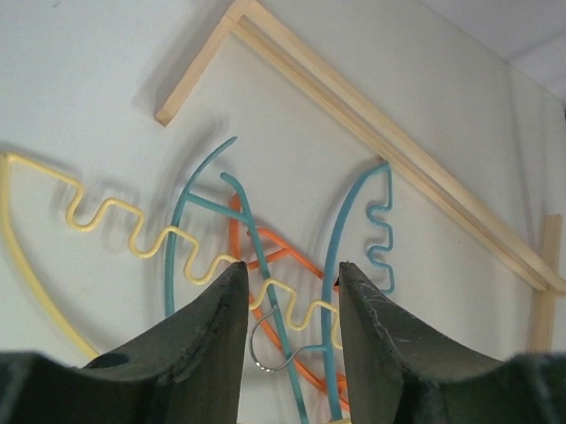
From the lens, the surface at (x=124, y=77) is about 38.5 centimetres away.
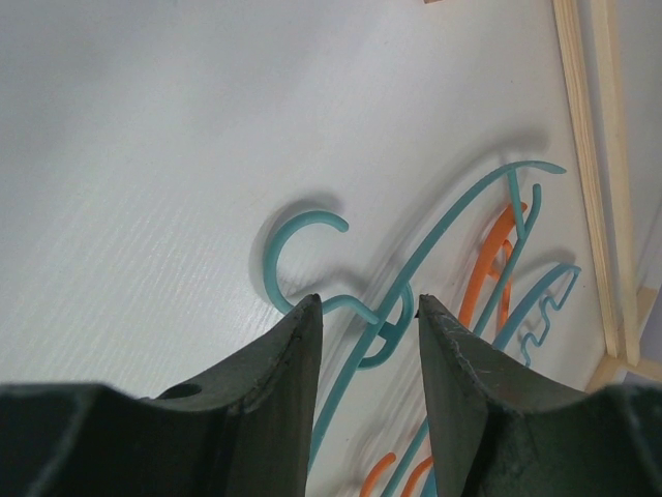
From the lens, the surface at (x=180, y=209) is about 19.7 centimetres away.
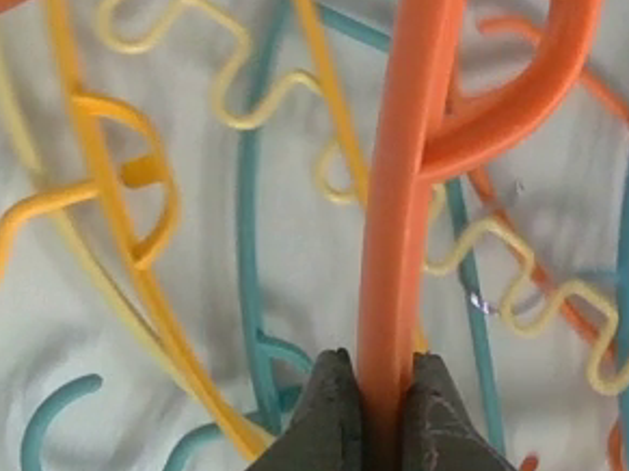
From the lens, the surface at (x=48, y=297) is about 35.0 centimetres away.
